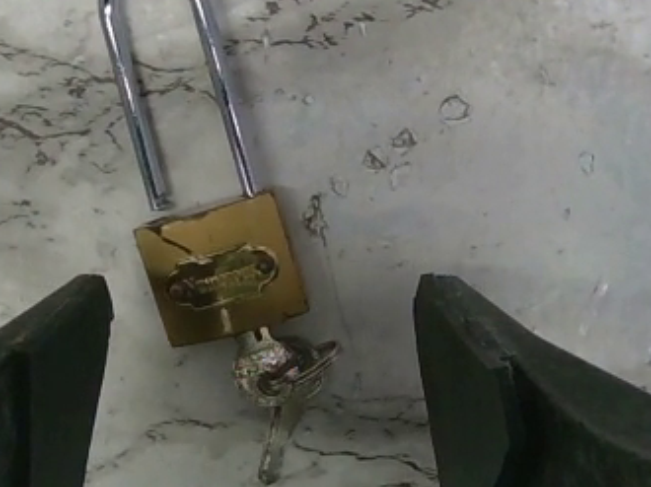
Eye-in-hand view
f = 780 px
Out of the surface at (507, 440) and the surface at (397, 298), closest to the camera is the surface at (507, 440).
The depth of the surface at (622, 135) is 15.5 centimetres.
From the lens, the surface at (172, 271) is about 15.5 centimetres away.
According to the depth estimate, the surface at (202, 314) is 15.6 centimetres from the camera.
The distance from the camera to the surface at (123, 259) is 16.7 centimetres.
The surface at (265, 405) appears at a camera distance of 16.6 centimetres.
